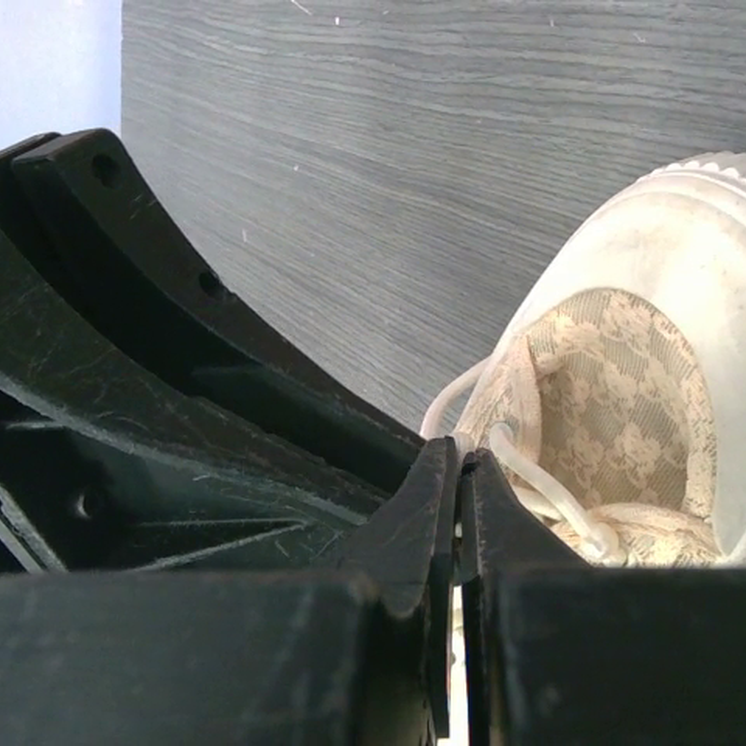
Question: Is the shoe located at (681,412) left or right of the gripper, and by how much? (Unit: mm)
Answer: right: 52mm

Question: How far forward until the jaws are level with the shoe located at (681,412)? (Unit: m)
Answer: approximately 0.013m

